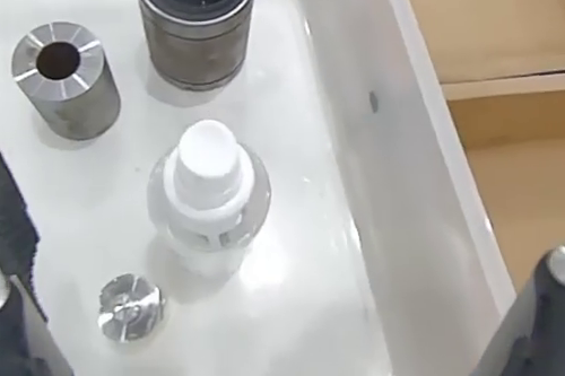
The estimated depth of the dark linear bearing from the camera is 22.3 centimetres.
From the image, the width of the small silver knob is estimated at 2.3 centimetres.
From the viewpoint of this photo, the small silver knob is 20.2 centimetres away.
